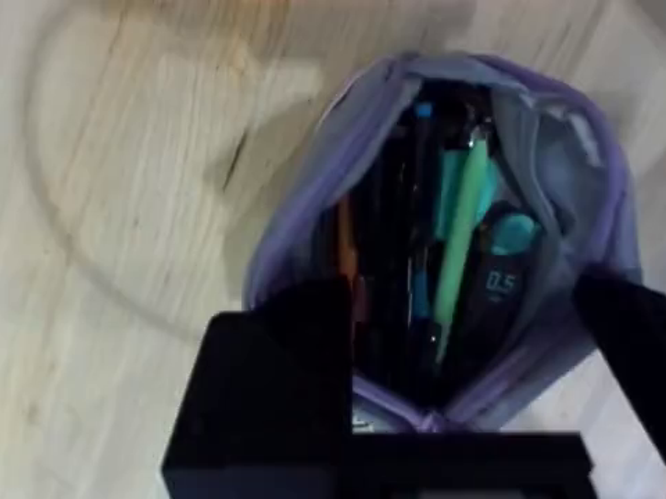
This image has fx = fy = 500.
Between the spot at pixel x=540, y=130 and the bag seen at x=443, y=236, how far is it? roughly 61 millimeters
What's the camera depth reading for the bag seen at x=443, y=236? roughly 229 millimeters
How far from the camera would you say the spot at pixel x=648, y=229 is? roughly 270 millimeters
Now determine: the spot at pixel x=468, y=320 or the spot at pixel x=60, y=456, which is farther from the camera? the spot at pixel x=60, y=456
